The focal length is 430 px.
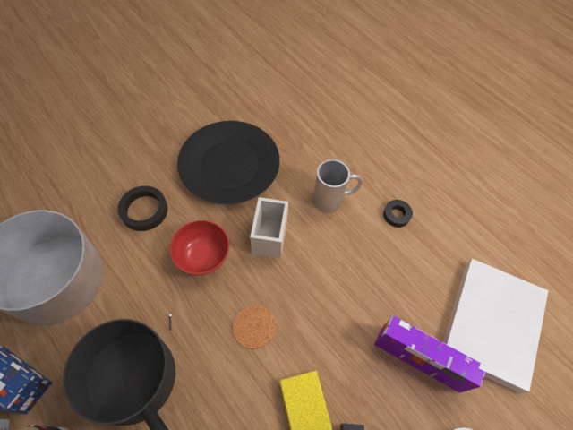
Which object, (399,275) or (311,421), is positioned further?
(399,275)

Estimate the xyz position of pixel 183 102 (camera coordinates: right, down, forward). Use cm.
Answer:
(-27.4, -29.7, 113.7)

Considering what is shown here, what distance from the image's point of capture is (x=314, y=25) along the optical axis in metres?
1.30

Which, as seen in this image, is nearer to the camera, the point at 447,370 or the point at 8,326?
the point at 447,370

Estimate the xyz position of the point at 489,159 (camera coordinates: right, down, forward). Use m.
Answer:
(0.509, -0.138, 1.078)

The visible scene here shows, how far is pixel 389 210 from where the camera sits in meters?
0.98

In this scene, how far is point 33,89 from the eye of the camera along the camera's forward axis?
1.14 m

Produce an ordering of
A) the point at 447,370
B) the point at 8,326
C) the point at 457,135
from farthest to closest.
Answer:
the point at 457,135, the point at 8,326, the point at 447,370

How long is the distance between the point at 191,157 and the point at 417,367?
68.3cm

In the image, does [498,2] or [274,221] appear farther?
[498,2]

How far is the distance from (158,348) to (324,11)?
1085mm

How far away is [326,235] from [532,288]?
17.22 inches

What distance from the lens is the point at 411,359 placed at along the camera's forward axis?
80.6 centimetres

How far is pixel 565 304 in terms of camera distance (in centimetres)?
90.4

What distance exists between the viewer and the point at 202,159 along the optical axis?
104.6 centimetres

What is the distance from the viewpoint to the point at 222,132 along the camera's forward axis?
107.9 centimetres

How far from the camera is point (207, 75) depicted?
1.19 meters

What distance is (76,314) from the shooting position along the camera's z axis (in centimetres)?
86.1

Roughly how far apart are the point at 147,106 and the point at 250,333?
65.8 cm

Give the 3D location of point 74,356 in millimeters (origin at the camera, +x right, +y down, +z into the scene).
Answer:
(-368, 247, 747)

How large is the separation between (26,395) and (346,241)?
67.0 cm

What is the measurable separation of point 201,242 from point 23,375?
0.40 metres

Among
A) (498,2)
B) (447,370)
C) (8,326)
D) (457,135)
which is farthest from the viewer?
(498,2)
